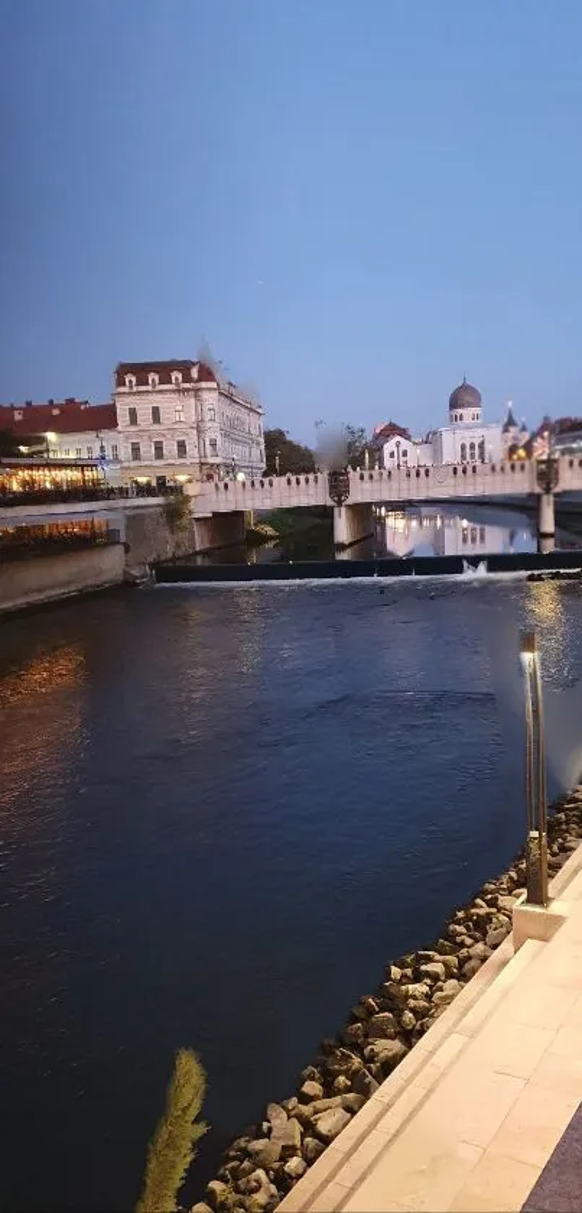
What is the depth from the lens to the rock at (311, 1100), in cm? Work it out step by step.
Opposite edges: (314, 1081), (307, 1118)
Actual size parallel to the image plane ~ 35.4 cm
Size in the image = sqrt((314 - 307)**2 + (1118 - 1081)**2) = 38 px
Focal length ~ 880 px
Depth = focal length * actual size / size in the image = 880 * 35.4 / 38 = 819.8 cm
